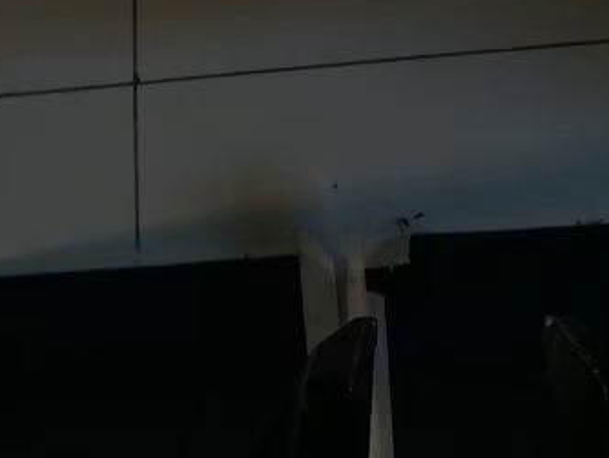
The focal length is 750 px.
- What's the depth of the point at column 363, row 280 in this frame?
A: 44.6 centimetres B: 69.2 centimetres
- B
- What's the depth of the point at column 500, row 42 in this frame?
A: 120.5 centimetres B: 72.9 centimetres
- B
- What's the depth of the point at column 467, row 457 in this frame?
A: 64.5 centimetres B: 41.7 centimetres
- A
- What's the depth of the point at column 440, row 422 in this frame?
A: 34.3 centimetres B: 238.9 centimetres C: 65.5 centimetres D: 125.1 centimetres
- C
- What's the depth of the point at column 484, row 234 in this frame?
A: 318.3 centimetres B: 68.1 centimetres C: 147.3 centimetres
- B
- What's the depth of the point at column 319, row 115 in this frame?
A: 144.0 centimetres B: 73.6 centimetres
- B
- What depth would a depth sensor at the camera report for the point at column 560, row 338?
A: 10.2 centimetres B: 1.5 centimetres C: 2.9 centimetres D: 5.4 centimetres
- A
